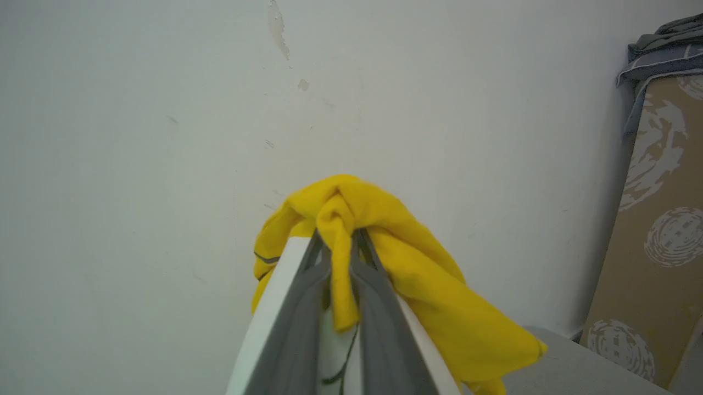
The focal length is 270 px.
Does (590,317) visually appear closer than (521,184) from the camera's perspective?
No

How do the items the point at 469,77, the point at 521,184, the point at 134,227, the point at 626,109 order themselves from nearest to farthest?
the point at 134,227 → the point at 469,77 → the point at 521,184 → the point at 626,109

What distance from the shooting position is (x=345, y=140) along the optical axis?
439mm

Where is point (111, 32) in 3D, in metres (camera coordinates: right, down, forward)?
(-0.270, -0.201, 0.288)

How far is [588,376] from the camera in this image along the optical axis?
0.464m

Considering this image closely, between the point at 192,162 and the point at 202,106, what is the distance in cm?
7.4

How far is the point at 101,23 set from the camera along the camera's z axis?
0.282m

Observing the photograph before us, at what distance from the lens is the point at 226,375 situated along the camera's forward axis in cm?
44.3

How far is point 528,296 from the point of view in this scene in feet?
2.539

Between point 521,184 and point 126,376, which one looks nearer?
point 126,376

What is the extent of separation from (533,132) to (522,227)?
24.1 centimetres

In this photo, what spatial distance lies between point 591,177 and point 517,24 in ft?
1.734

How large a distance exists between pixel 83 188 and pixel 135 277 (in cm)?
13.2

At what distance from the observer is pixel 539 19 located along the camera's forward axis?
55.1cm

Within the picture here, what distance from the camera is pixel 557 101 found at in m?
0.631

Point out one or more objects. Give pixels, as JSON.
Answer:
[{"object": "brown patterned board", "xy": [653, 219]}]

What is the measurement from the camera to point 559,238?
0.775 metres

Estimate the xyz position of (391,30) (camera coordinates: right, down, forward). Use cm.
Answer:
(6.7, -28.8, 42.6)
